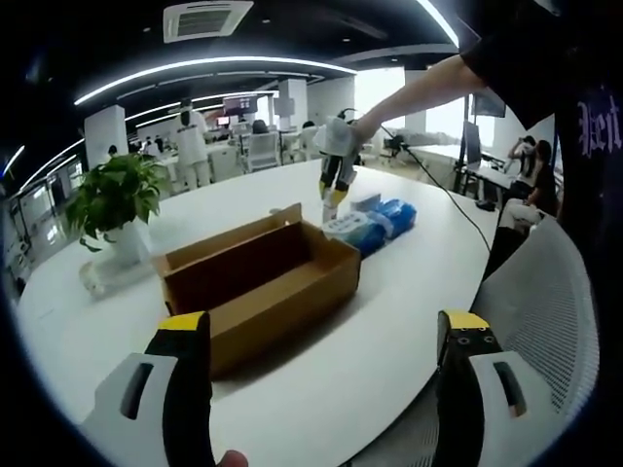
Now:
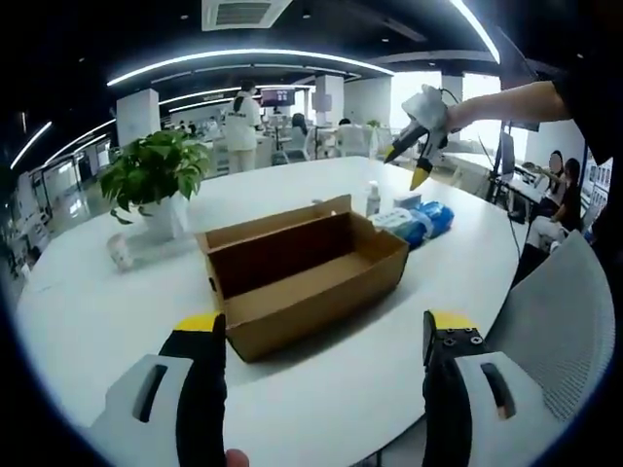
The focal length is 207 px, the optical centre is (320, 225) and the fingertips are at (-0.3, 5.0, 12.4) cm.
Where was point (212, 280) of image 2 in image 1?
[169, 304]
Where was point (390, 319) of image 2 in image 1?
[352, 325]
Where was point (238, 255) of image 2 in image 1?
[195, 275]
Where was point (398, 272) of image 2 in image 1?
[354, 278]
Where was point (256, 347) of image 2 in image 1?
[217, 365]
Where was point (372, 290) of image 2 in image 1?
[329, 298]
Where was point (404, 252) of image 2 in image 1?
[356, 258]
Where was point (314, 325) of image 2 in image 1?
[272, 339]
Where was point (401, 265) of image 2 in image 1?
[356, 271]
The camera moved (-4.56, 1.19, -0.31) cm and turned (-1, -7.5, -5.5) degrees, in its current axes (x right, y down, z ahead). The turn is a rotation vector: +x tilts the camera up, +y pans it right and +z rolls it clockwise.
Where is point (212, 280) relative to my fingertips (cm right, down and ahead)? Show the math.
In image 1: (169, 304)
Lens distortion: too large to triangulate
Depth ≈ 24.2 cm
Right of the camera ≈ -14.4 cm
Down from the camera ≈ 7.4 cm
Offset = (right, down, depth) - fingertips = (-14.4, 7.4, 24.2) - (-0.3, 5.0, 12.4) = (-14.1, 2.4, 11.8) cm
Between the fingers? no
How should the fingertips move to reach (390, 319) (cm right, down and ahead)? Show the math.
In image 1: (352, 325)
Lens distortion: too large to triangulate
Depth ≈ 28.6 cm
Right of the camera ≈ 11.0 cm
Down from the camera ≈ 14.8 cm
Offset = (right, down, depth) - fingertips = (11.0, 14.8, 28.6) - (-0.3, 5.0, 12.4) = (11.3, 9.8, 16.2) cm
Between the fingers? no
